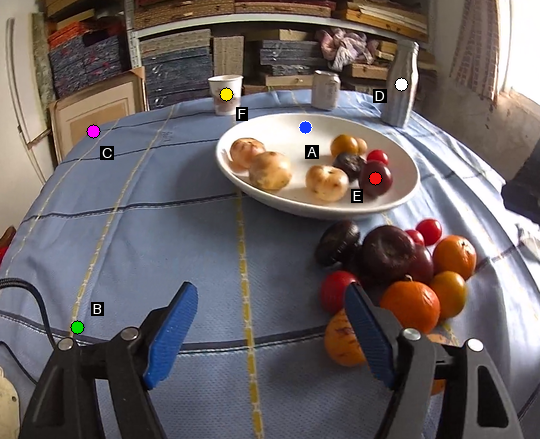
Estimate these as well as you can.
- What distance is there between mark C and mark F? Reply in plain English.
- A straight line from mark C to mark F would be 36.7 centimeters long.
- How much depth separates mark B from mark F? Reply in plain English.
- The additional distance from the camera to mark F, beyond mark B, is 30.5 centimeters.
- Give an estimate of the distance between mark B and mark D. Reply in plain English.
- Taking depth into account, mark B and mark D are 65.0 centimeters apart.
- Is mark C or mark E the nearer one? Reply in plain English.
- Between mark C and mark E, the lens is nearest to mark E.
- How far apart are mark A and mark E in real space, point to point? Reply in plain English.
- In the real scene, mark A and mark E are separated by 18.6 centimeters, point to point.
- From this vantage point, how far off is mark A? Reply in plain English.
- The z-distance from the camera to mark A is 37.5 centimeters.
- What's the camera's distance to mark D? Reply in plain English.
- In camera coordinates, mark D has a depth of 40.7 centimeters.
